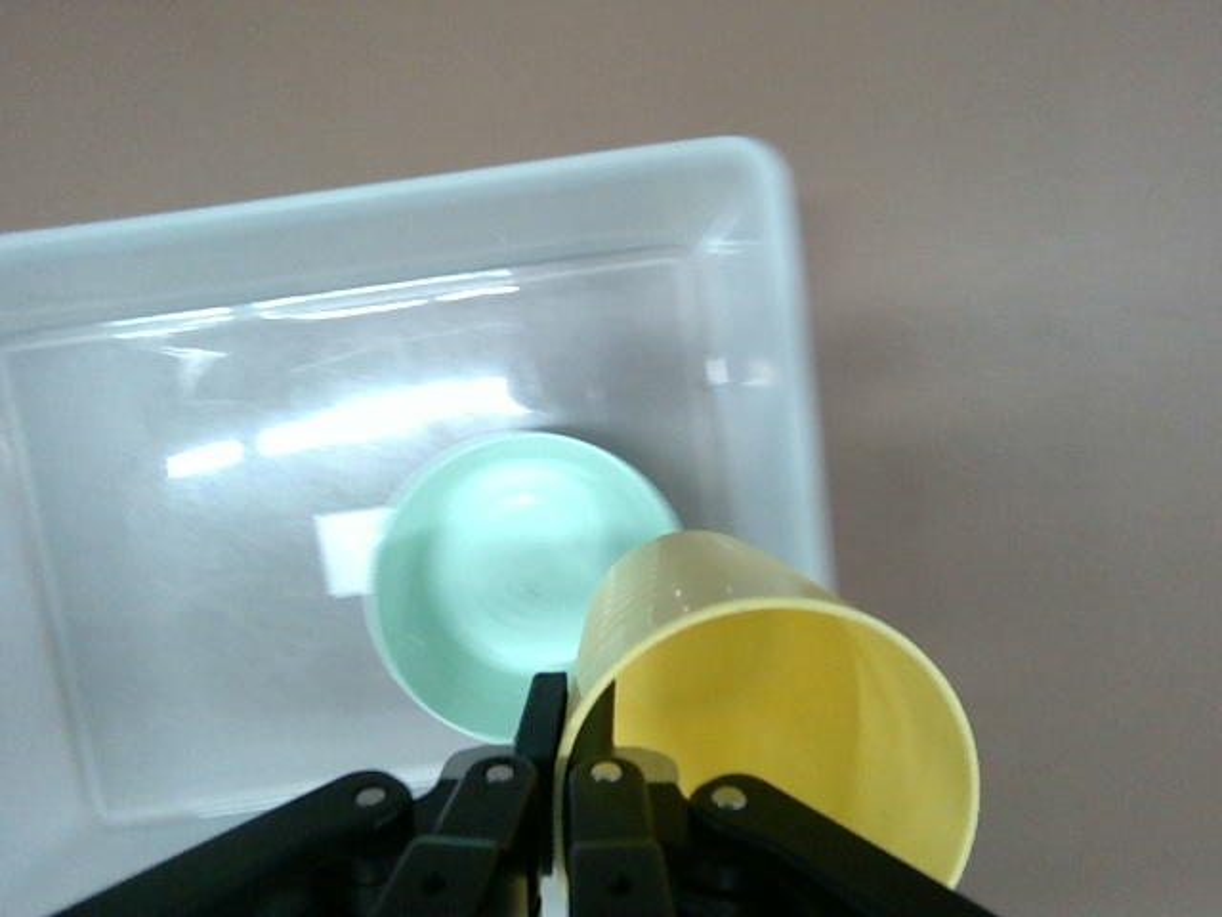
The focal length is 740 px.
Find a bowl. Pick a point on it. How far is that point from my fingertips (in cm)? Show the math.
Where the fingertips would meet: pixel (570, 746), depth ~ 16.4 cm
Bowl: pixel (503, 564), depth ~ 32.3 cm
Ahead = object depth - fingertip depth = 32.3 - 16.4 = 15.9 cm
Right of the fingertips ~ -3.9 cm
Down from the fingertips ~ -2.0 cm
Straight-line distance = sqrt(ahead**2 + right**2 + down**2) = sqrt(15.9**2 + (-3.9)**2 + (-2.0)**2) = 16.5 cm
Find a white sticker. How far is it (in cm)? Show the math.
Pixel: (344, 556)
Edges: (349, 513), (360, 594)
Size in the image = sqrt((360 - 349)**2 + (594 - 513)**2) = 82 px
Real size ~ 3.6 cm
Distance from the camera = focal length * real size / size in the image = 740 * 3.6 / 82 = 32.5 cm
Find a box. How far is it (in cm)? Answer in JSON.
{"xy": [764, 251], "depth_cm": 22.7}
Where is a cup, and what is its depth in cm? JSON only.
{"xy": [783, 719], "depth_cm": 19.9}
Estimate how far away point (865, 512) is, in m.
0.327
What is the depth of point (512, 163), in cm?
30.6
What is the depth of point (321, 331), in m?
0.309
